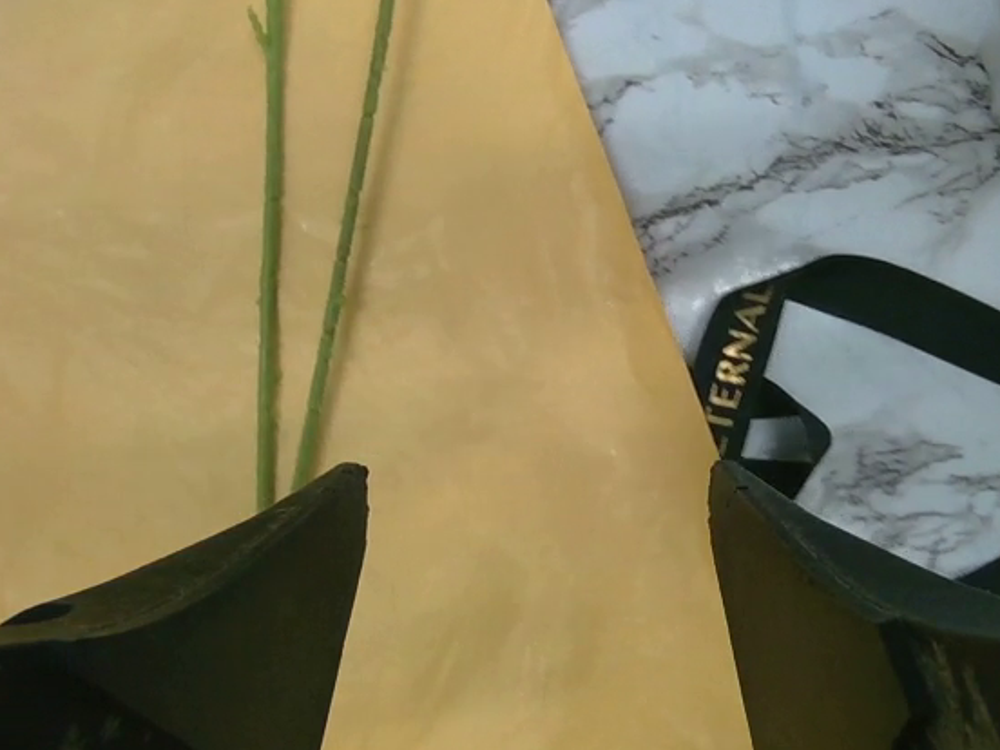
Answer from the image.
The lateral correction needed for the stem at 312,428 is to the left.
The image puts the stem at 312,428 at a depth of 25.5 centimeters.
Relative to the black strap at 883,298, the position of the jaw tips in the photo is lower.
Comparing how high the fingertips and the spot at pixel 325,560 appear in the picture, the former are higher.
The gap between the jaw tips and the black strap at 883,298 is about 17.0 centimeters.
